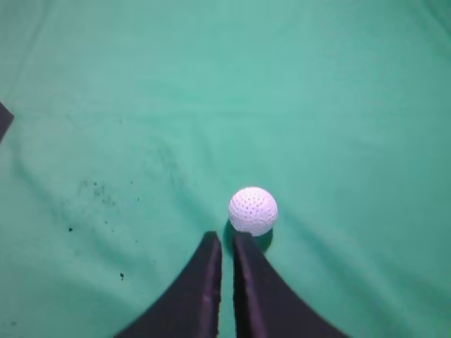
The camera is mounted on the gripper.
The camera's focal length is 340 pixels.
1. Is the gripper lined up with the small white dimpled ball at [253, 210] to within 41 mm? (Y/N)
N
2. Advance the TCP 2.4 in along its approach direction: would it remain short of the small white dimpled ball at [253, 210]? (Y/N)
Y
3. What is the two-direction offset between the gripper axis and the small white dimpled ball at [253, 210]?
25 mm to the right, 77 mm down
